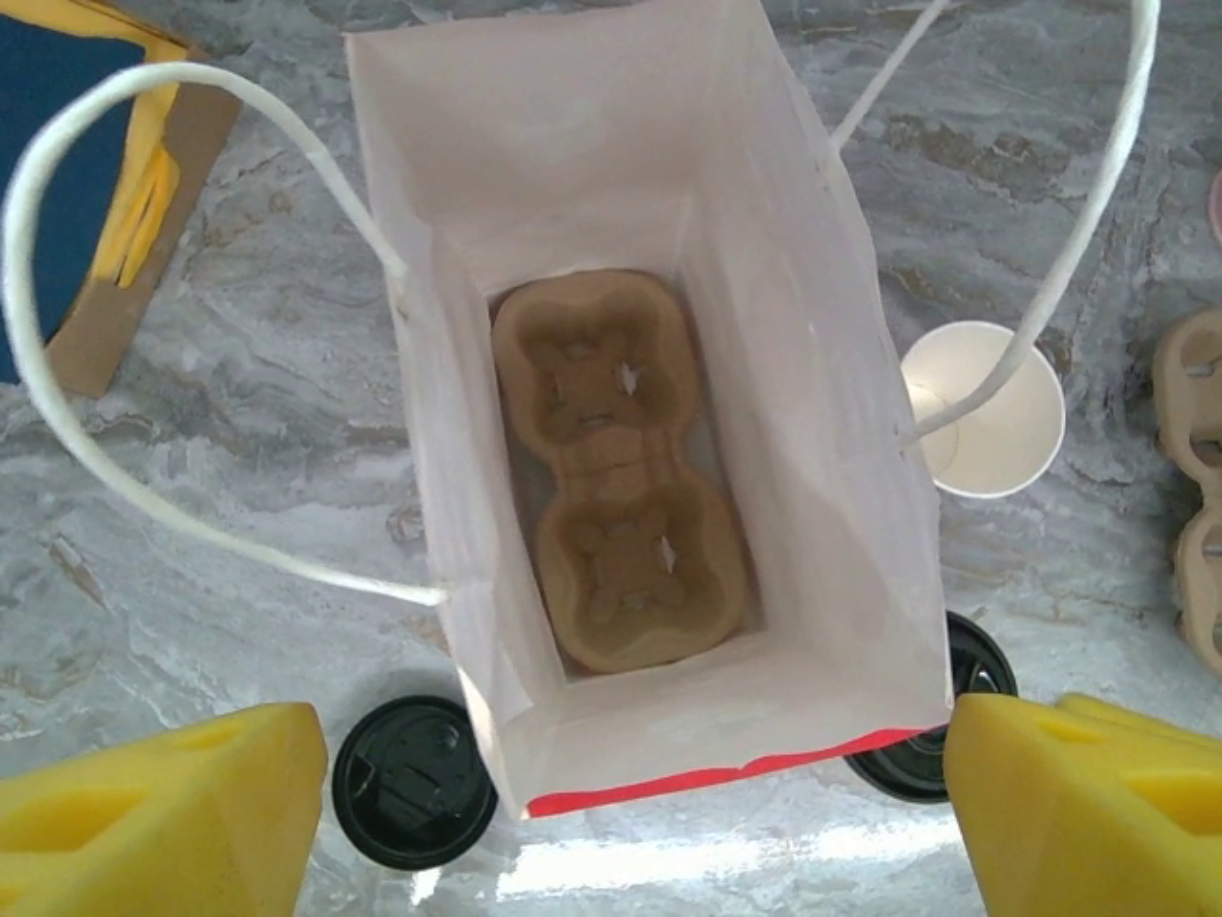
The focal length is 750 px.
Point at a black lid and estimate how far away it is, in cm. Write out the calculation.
Pixel: (413, 793)
Edges: (380, 708), (439, 865)
Apparent size = sqrt((439 - 380)^2 + (865 - 708)^2) = 168 px
Actual size ≈ 8.9 cm
Depth = focal length * actual size / apparent size = 750 * 8.9 / 168 = 39.7 cm
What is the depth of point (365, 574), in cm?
43.7
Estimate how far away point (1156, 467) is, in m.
0.457
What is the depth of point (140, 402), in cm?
44.5
